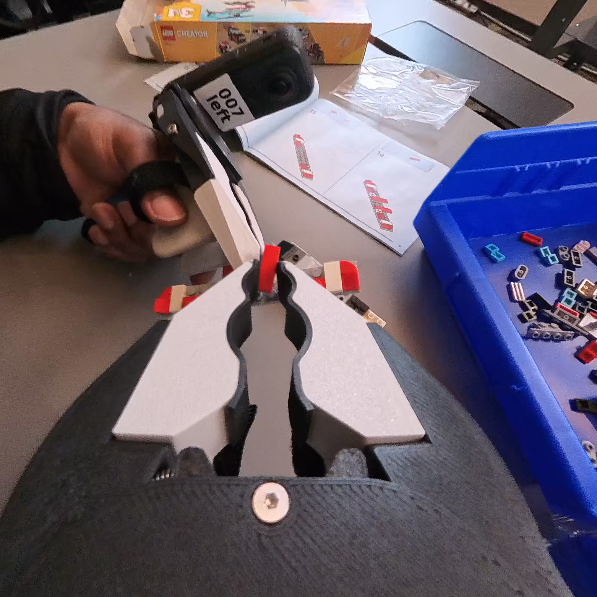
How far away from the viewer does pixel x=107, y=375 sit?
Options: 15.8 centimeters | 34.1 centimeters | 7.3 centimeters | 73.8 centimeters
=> 7.3 centimeters
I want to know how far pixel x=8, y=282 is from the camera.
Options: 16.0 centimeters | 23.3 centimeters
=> 23.3 centimeters
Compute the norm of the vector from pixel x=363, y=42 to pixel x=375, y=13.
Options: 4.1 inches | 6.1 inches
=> 6.1 inches
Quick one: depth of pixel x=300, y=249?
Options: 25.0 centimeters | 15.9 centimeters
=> 25.0 centimeters
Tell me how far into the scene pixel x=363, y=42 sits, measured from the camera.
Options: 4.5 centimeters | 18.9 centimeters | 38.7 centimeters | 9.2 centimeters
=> 38.7 centimeters
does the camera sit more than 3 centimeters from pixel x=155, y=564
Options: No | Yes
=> Yes
